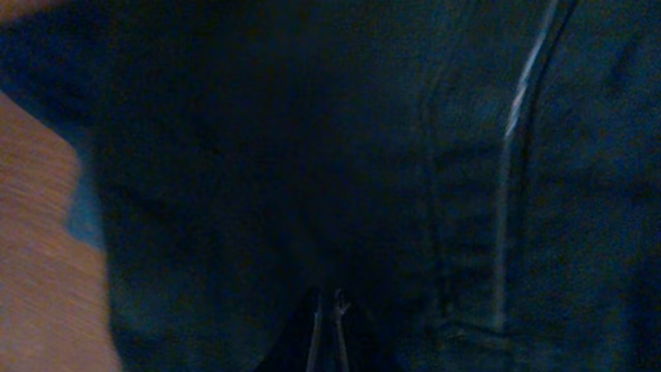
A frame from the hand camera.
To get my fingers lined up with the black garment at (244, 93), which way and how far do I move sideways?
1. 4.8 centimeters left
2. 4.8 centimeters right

1

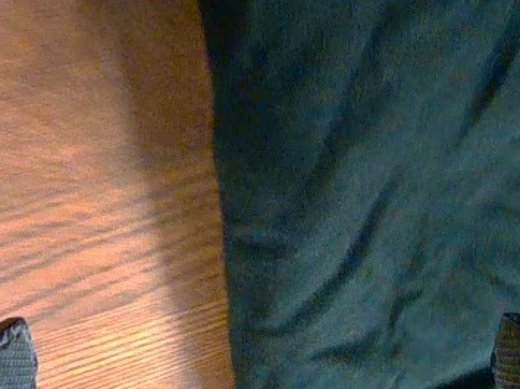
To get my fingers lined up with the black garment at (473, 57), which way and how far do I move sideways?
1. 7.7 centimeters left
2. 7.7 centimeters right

2

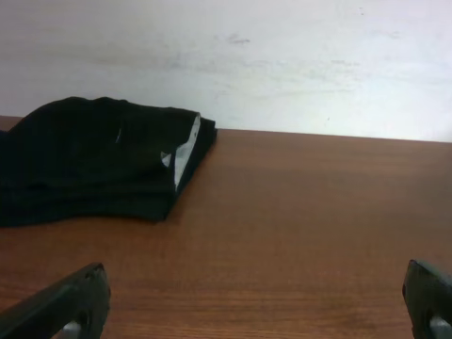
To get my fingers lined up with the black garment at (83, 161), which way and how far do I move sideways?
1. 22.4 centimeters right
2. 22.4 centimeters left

2

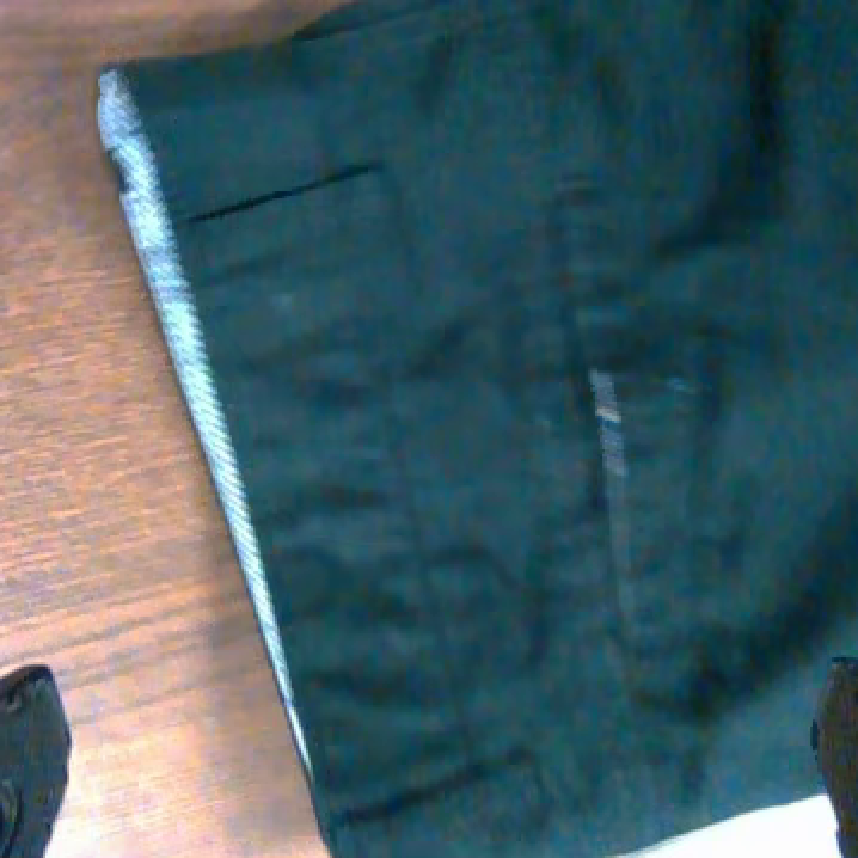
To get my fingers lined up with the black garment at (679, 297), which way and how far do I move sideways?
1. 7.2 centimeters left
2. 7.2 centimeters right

2

